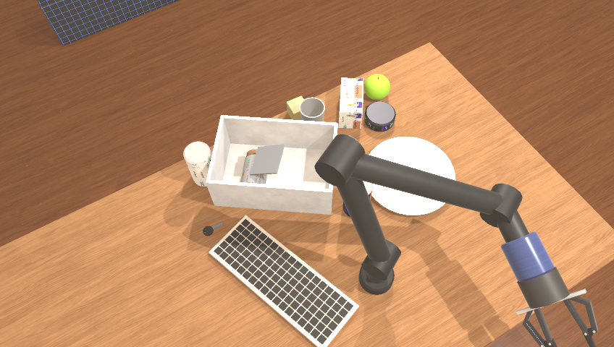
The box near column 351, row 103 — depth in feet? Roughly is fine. 5
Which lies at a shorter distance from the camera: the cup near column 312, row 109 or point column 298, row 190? point column 298, row 190
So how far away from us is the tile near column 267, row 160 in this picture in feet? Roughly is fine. 4
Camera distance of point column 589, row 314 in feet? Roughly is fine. 3
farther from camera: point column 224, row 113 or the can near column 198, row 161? point column 224, row 113
